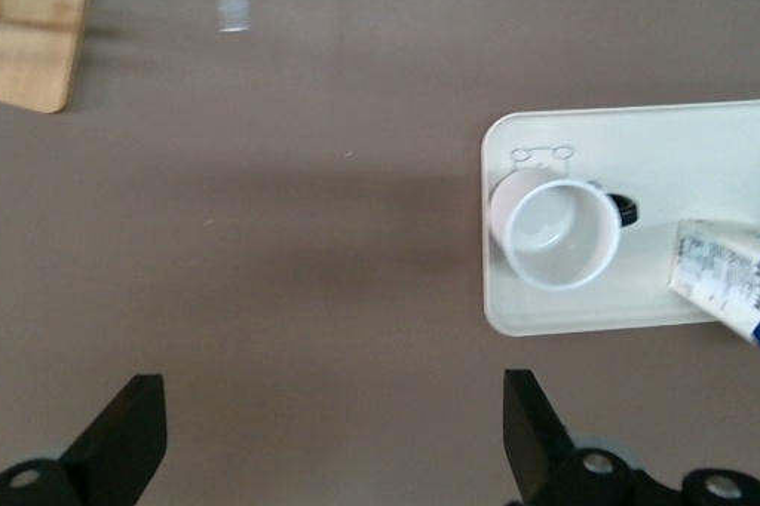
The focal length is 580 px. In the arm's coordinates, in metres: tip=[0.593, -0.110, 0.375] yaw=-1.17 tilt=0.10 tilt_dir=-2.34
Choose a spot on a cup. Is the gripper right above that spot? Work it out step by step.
Cup: pixel (555, 224)
Spot straight below the gripper: (346, 162)
Offset right in the image ≈ 0.201 m
Offset up in the image ≈ -0.069 m
Image right, in the arm's axes = (cos(yaw), sin(yaw)) = (cos(-1.17), sin(-1.17)) = (0.390, -0.921)
Image up, in the arm's axes = (-sin(yaw), cos(yaw)) = (0.921, 0.390)
Move = offset right * image right + offset up * image up = 0.201 * (0.390, -0.921) + (-0.069) * (0.921, 0.390) = (0.015, -0.212) m
Target = tip + move = (0.593, -0.110) + (0.015, -0.212) = (0.608, -0.322) m
Distance to move = sqrt(0.015^2 + (-0.212)^2) = 0.213 m
Lined up (within 0.02 m)? 0.213 >= 0.02, so no
